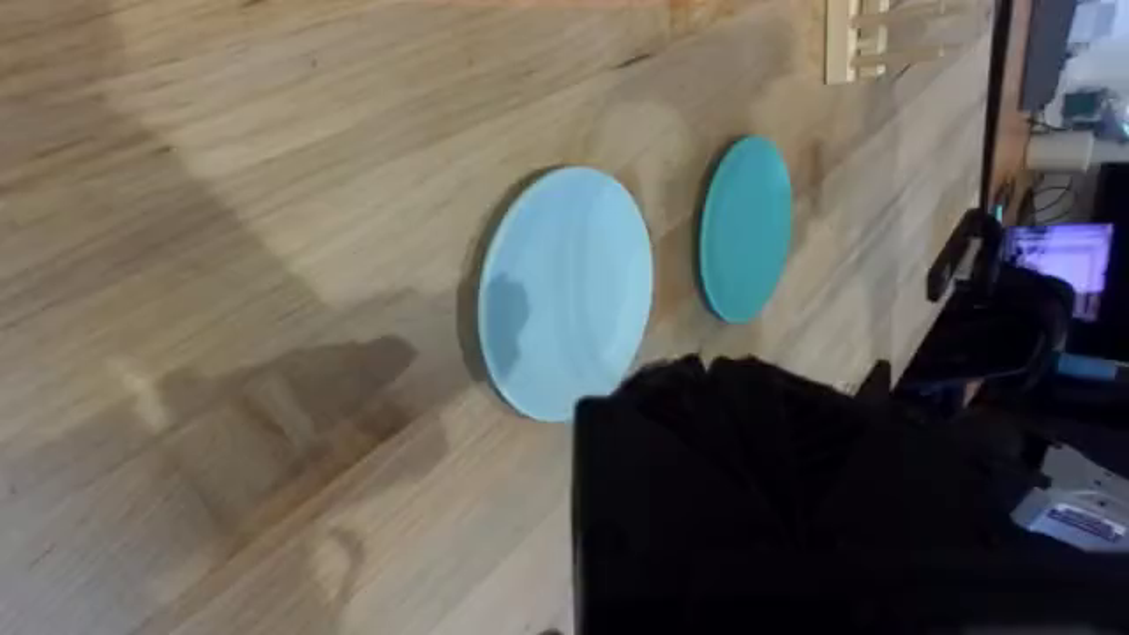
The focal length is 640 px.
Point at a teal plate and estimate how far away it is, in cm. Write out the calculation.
Position in the image: (745, 230)
Endpoints: (744, 136), (744, 321)
Size in pixels = 321 - 136 = 185 px
Actual size ≈ 11.6 cm
Distance = focal length · actual size / size in pixels = 640 · 11.6 / 185 = 40.1 cm
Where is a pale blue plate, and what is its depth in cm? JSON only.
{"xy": [565, 290], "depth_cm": 29.1}
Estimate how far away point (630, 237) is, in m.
0.32
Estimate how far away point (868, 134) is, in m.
0.55
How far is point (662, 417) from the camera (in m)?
0.16
